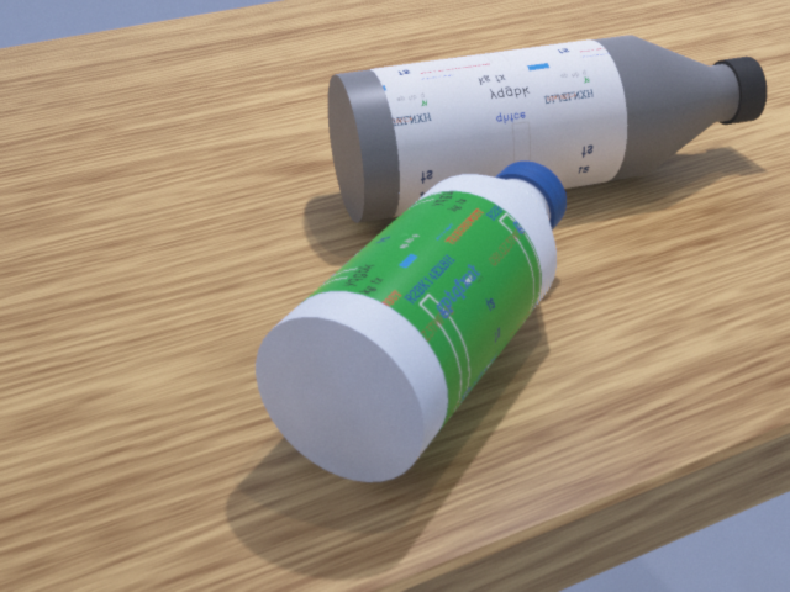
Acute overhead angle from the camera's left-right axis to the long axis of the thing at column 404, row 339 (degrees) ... 62
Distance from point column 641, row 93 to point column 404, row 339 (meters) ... 0.21
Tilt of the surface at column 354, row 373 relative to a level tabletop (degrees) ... 90
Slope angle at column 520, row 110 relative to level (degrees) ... 57
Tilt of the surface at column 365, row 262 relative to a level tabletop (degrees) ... 18
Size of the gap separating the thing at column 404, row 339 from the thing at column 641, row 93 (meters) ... 0.02
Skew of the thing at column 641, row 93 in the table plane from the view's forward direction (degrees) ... 75
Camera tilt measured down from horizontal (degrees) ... 31
